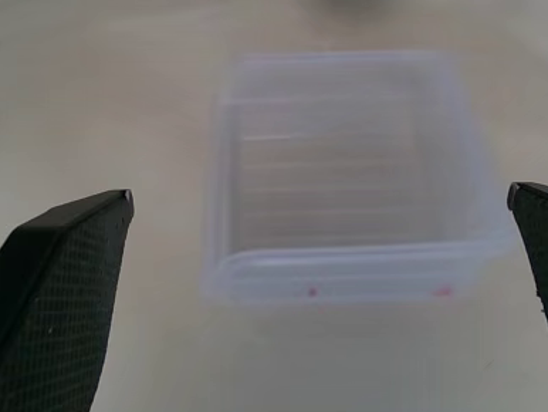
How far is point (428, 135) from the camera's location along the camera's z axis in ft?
0.887

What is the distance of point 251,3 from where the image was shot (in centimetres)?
33.6

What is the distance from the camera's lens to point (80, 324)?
78 mm

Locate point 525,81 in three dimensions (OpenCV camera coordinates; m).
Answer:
(0.137, -0.068, 0.295)

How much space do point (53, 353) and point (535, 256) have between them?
0.251 ft

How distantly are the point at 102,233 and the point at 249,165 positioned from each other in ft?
0.582

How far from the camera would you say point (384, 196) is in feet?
0.829

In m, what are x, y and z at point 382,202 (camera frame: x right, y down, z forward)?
(0.049, -0.002, 0.251)

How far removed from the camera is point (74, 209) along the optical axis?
0.282 feet

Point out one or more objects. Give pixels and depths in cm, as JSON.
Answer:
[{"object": "box", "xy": [347, 169], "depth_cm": 26.2}]

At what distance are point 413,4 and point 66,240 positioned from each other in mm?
311

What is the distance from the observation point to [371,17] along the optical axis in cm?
32.7

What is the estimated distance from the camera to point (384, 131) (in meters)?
0.274

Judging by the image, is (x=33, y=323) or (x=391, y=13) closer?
(x=33, y=323)

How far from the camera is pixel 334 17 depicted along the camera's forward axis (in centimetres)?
32.8

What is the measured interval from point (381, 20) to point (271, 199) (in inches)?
5.76

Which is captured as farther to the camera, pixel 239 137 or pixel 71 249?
pixel 239 137
